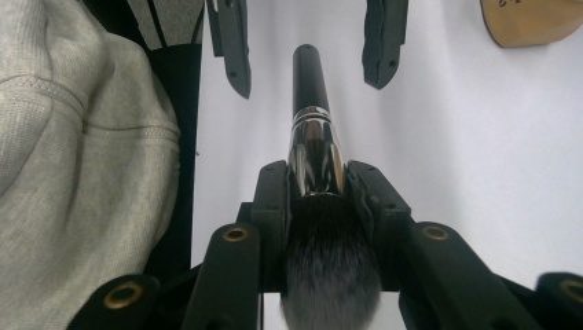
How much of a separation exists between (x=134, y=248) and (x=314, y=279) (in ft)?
0.72

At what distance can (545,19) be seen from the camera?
0.21m

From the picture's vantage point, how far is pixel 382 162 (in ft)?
0.77

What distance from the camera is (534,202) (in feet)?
0.74

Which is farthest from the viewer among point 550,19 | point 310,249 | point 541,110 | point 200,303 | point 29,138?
point 541,110

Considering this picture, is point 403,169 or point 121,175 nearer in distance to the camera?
point 403,169

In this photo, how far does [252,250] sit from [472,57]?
0.27m

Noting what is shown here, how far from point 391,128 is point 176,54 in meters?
0.29

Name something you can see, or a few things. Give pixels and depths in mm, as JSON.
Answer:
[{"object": "brush", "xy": [312, 138], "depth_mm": 101}]

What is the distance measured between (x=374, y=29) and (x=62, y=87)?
20.4 cm

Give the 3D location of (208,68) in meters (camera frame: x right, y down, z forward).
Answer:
(-0.069, -0.083, 0.251)

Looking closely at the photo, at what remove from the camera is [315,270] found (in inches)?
2.71

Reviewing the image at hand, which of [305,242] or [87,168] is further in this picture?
[87,168]

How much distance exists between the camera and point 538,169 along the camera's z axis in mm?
231

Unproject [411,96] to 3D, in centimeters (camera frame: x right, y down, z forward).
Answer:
(9.9, -5.6, 24.3)

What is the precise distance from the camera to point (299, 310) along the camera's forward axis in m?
0.07

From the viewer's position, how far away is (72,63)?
8.44 inches

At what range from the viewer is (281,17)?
25.8 cm
